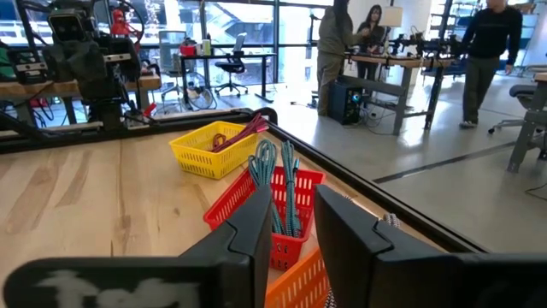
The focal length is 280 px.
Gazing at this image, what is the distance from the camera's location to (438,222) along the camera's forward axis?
1.146 feet

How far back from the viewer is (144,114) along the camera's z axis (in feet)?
2.40

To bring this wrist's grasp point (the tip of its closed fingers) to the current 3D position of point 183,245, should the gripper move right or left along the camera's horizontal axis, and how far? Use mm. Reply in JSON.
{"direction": "left", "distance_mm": 116}

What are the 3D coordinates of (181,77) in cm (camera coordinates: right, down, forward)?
(-124.4, -103.9, 383.2)

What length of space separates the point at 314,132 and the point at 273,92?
1614mm

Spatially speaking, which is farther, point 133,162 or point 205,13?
point 205,13

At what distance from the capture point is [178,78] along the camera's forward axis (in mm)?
3897

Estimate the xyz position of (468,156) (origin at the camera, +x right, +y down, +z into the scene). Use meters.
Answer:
(1.890, 0.041, 2.643)

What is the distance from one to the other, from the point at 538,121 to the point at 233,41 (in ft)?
12.04

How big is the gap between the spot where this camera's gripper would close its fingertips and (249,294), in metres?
0.06

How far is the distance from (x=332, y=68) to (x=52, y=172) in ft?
10.87

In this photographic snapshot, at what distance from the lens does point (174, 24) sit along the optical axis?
3.85 meters

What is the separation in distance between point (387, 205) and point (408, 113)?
3.25 m

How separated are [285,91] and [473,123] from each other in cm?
265.9

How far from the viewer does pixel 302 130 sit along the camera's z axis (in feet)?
10.88

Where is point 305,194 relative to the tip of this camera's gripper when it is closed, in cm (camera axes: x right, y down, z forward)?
(3.7, 4.1, 28.5)

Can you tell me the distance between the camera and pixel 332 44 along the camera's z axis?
322.0 cm

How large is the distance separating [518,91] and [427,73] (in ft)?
2.91

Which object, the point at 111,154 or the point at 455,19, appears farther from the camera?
the point at 455,19

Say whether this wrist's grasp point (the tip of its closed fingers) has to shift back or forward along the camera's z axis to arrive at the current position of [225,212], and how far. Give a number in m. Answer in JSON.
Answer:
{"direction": "forward", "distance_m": 0.215}

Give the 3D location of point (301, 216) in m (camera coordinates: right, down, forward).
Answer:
(0.040, 0.085, 0.376)

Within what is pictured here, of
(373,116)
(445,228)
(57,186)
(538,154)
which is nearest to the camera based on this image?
(445,228)

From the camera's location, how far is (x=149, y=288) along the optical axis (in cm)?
3.5

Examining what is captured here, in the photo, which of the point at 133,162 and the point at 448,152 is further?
the point at 448,152

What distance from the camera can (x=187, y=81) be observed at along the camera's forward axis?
12.786ft

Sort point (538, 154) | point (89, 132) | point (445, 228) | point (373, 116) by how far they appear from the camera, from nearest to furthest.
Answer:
1. point (445, 228)
2. point (89, 132)
3. point (538, 154)
4. point (373, 116)

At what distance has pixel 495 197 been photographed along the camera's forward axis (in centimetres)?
198.5
